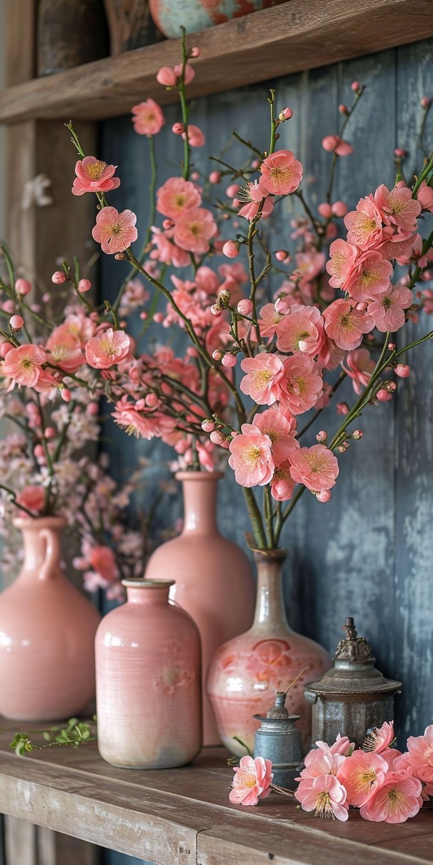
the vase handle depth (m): 1.79
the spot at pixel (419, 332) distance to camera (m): 1.64
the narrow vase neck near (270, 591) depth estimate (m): 1.62
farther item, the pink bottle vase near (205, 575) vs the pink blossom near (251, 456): pink bottle vase
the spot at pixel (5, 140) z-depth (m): 2.06
